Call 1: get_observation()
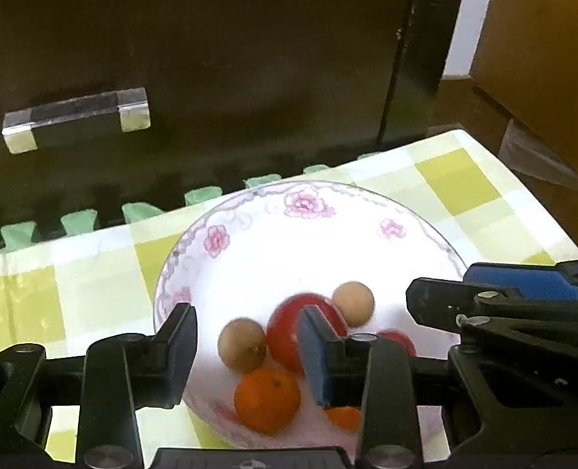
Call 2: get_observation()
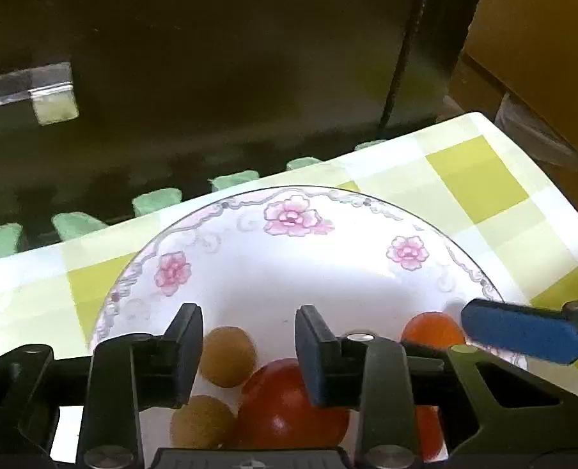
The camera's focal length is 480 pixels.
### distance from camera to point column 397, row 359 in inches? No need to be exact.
4 inches

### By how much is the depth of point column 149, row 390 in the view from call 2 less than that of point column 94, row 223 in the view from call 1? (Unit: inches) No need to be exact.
8 inches

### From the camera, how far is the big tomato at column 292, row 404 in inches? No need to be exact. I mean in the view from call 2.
6 inches

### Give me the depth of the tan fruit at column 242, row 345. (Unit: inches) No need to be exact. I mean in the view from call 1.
9 inches

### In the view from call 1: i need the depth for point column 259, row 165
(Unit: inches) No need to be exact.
14 inches

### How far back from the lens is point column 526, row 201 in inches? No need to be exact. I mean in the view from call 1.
14 inches

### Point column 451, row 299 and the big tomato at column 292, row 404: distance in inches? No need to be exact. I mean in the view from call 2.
4 inches

